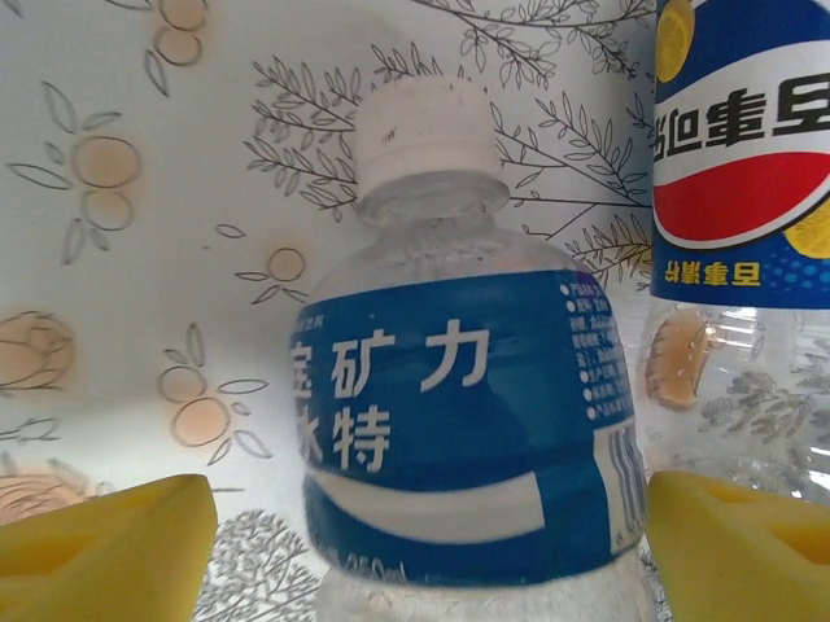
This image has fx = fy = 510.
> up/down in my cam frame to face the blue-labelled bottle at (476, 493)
Up.
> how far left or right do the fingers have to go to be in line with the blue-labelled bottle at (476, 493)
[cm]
0.6 centimetres to the right.
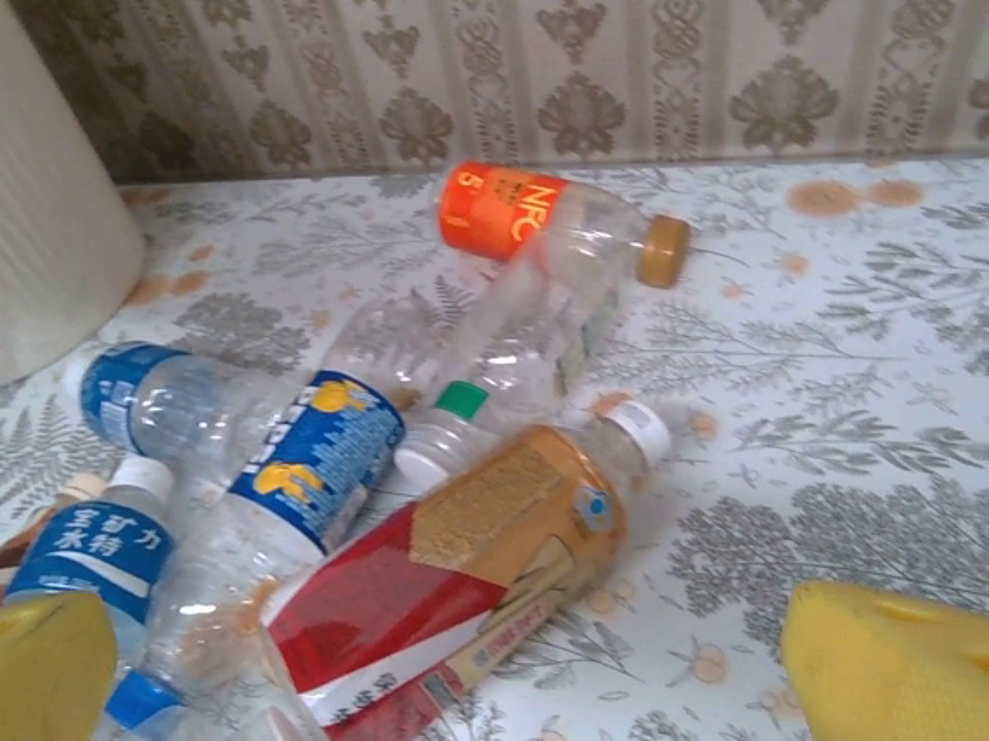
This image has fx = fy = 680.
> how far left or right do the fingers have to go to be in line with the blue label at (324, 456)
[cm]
5.2 centimetres to the left.
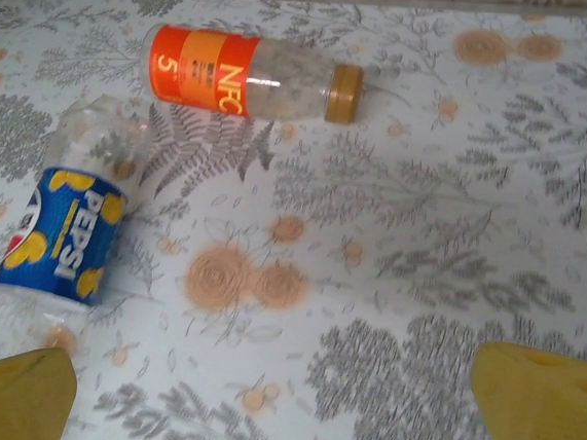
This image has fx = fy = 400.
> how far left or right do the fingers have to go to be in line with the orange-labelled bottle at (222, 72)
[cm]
3.1 centimetres to the left.
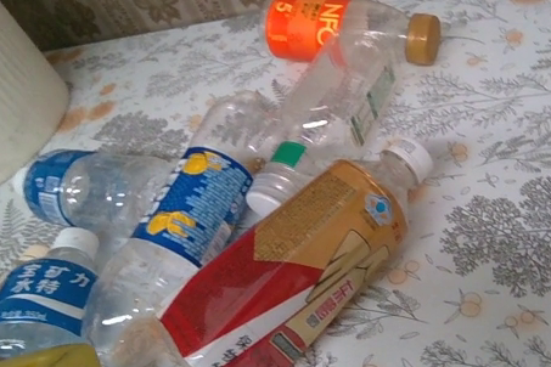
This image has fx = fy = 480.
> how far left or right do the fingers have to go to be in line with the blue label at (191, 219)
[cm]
8.9 centimetres to the left.
